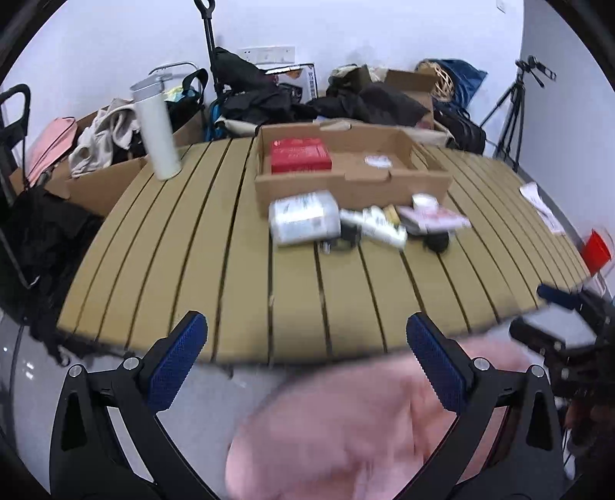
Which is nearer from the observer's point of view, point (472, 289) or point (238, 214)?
point (472, 289)

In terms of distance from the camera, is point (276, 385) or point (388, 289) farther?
point (388, 289)

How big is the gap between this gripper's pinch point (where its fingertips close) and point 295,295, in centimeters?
13.4

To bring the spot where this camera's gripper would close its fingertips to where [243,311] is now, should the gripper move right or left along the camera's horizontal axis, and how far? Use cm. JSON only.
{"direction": "left", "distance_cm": 6.8}

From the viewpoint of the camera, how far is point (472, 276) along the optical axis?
0.278 meters

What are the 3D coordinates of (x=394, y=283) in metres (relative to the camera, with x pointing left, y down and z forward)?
(-0.109, 0.046, 0.274)

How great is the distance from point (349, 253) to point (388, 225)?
0.064 metres

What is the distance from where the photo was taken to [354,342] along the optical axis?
0.734ft

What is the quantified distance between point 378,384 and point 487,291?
220mm

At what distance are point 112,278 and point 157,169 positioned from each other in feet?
0.839

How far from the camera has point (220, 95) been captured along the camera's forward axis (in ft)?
2.308

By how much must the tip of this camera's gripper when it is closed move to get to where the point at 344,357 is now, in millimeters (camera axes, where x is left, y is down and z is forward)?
(-39, 76, 83)

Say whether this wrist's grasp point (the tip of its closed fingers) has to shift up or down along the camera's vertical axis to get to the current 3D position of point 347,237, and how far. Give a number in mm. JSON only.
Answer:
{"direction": "up", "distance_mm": 46}

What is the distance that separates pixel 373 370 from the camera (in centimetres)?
19.3

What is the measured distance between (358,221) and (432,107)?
2.637 ft

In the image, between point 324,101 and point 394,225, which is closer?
point 394,225

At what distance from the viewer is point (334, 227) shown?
28.1cm

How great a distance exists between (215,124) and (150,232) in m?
0.460

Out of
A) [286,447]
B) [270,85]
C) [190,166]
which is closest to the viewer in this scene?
[286,447]

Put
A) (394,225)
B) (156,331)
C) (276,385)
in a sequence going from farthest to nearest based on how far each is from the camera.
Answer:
(394,225), (156,331), (276,385)

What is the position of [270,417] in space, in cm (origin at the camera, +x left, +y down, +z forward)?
(2.9, 13.9, 15.4)

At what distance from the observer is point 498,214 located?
0.385m

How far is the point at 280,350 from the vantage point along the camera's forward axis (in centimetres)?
21.8

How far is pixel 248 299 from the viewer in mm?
256

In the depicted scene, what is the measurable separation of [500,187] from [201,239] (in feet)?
2.319

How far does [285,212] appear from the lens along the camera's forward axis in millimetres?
273

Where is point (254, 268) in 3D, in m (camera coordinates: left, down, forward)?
(0.062, 0.028, 0.285)
